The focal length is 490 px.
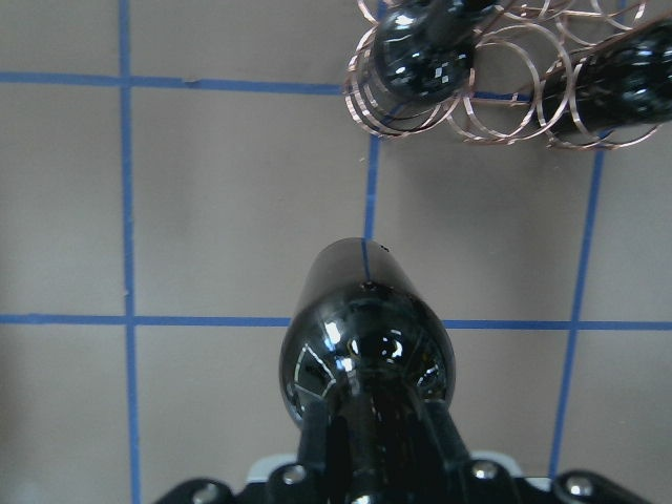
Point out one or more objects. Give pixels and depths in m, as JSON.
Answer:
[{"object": "bottle", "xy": [364, 336], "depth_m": 0.173}, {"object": "basket", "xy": [504, 105], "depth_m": 0.491}]

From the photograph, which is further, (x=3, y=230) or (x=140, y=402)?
(x=140, y=402)

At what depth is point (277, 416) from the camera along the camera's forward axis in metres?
0.539

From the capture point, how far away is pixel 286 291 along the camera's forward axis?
513mm

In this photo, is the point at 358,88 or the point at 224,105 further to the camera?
the point at 224,105

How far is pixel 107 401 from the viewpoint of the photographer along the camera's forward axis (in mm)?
522

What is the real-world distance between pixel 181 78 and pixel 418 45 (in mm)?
267

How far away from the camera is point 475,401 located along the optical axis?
0.553 meters

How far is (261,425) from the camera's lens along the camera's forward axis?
54.0 centimetres

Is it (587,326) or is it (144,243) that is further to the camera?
(587,326)

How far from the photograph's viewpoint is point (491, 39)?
0.475m

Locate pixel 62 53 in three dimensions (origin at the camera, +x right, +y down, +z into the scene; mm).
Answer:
(-264, -185, 455)

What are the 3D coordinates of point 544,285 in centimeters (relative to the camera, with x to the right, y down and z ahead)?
(22.2, 4.0, 53.2)

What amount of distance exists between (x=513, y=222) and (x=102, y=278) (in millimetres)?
433

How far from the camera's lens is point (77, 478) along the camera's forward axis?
0.536 metres

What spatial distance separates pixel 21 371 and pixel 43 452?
9.6 centimetres

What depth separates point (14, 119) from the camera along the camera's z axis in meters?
0.462

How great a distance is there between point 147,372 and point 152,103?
0.913 ft
